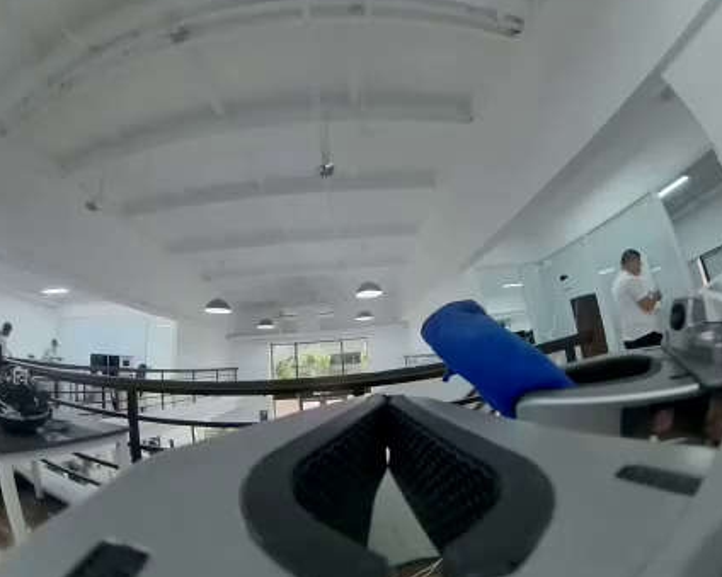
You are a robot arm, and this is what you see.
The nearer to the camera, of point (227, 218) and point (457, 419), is point (457, 419).
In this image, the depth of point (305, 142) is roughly 9.1 ft.
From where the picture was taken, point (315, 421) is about 0.3 ft away.
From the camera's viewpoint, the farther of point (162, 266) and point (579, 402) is point (162, 266).
